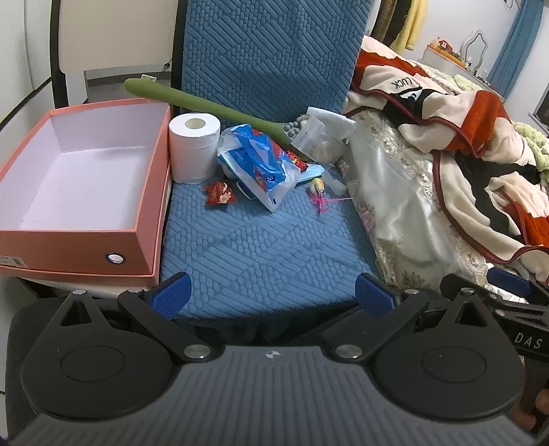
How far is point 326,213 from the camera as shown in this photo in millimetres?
477

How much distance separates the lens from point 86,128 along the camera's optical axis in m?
0.428

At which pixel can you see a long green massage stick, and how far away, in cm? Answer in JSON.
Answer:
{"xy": [205, 104], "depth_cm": 44.4}

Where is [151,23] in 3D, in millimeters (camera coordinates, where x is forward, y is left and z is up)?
(349, 238, 371)

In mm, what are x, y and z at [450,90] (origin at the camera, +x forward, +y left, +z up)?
(682, -629, 448)

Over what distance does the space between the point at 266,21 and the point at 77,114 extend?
1.416 ft

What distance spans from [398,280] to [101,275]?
441 millimetres

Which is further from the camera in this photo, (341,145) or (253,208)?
(341,145)

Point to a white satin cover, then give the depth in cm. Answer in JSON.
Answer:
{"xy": [405, 213], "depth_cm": 37.5}

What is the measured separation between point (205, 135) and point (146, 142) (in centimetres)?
19.9

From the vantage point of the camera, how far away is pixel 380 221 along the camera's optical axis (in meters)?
0.403

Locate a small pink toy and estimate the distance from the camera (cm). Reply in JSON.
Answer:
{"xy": [317, 191], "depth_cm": 49.4}

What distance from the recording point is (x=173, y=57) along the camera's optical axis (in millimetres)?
402

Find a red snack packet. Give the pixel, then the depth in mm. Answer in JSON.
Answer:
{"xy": [219, 197], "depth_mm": 422}

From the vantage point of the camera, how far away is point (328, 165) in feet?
1.859

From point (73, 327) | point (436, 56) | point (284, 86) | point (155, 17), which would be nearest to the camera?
point (73, 327)

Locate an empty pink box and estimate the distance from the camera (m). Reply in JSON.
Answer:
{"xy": [82, 178], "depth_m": 0.414}

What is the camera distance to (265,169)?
397 mm

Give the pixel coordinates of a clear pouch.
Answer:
[317, 137]

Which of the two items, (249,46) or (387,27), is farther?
(387,27)

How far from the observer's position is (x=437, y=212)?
333 mm

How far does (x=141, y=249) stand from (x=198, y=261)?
11.4cm

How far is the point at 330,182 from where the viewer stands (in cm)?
51.5
